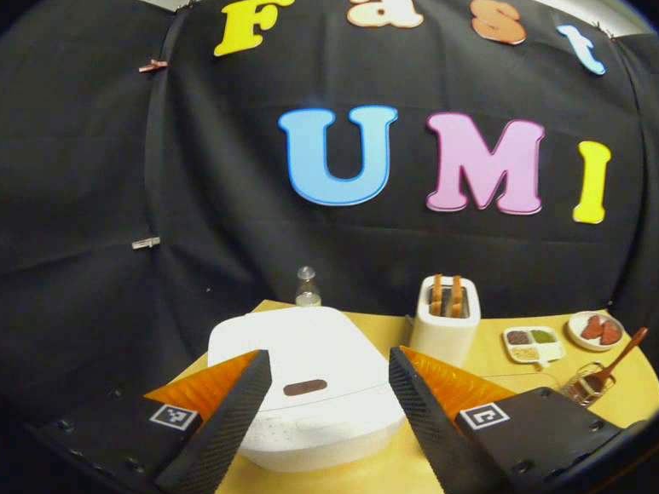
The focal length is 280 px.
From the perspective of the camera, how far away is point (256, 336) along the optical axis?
16.34 inches

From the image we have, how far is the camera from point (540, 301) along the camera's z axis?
2.099ft

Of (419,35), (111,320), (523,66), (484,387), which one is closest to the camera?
(484,387)

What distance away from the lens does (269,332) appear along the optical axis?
0.425 metres

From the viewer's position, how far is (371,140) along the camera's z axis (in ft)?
2.144

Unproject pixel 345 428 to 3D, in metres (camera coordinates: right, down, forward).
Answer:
(0.017, 0.207, 0.214)

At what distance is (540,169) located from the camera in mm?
544

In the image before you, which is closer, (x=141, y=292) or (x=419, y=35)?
(x=419, y=35)

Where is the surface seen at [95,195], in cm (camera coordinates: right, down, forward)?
(-70.3, -16.1, 57.7)

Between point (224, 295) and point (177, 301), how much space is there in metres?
0.191

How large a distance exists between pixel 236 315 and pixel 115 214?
1.868 ft

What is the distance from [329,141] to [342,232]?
0.282m

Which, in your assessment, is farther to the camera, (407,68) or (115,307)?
(115,307)

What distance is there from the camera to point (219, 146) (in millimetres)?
717

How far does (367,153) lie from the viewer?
2.187ft

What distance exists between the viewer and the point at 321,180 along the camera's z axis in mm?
714

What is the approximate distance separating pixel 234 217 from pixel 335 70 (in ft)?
1.862

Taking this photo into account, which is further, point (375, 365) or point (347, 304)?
point (347, 304)

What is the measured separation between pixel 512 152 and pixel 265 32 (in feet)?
2.773

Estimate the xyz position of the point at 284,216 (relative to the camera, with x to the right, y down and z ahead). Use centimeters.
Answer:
(-13.0, -9.8, 76.8)

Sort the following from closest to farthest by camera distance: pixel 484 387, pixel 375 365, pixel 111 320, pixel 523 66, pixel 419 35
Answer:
pixel 484 387
pixel 375 365
pixel 523 66
pixel 419 35
pixel 111 320

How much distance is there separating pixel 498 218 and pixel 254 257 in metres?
0.709

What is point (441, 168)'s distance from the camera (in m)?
0.631
